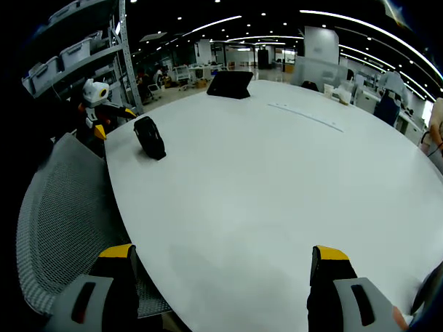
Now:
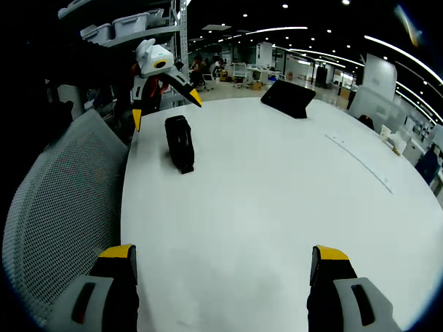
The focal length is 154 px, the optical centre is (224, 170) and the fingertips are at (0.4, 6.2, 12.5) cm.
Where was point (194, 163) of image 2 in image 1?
[165, 151]
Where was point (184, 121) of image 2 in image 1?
[150, 120]
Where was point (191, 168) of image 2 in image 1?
[164, 153]
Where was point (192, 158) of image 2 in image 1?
[162, 146]
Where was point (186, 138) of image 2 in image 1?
[155, 131]
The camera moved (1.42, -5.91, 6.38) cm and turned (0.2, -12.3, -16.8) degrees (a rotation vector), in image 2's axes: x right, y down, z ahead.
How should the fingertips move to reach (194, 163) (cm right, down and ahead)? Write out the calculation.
In image 1: (165, 151)
Lens distortion: too large to triangulate
Estimated depth ~ 30.1 cm
Right of the camera = (x - centre x) * depth / focal length = (194 - 224) * 30.1 / 154 = -5.9 cm
Down from the camera = (y - centre y) * depth / focal length = (163 - 170) * 30.1 / 154 = -1.4 cm
Offset = (right, down, depth) - fingertips = (-5.9, -1.4, 30.1) - (0.4, 6.2, 12.5) = (-6.3, -7.6, 17.6) cm
Between the fingers? no
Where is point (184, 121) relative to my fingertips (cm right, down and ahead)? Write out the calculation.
In image 1: (150, 120)
Lens distortion: too large to triangulate
Estimated depth ~ 27.4 cm
Right of the camera ~ -7.6 cm
Down from the camera ~ -9.3 cm
Offset = (right, down, depth) - fingertips = (-7.6, -9.3, 27.4) - (0.4, 6.2, 12.5) = (-8.0, -15.5, 14.9) cm
Between the fingers? no
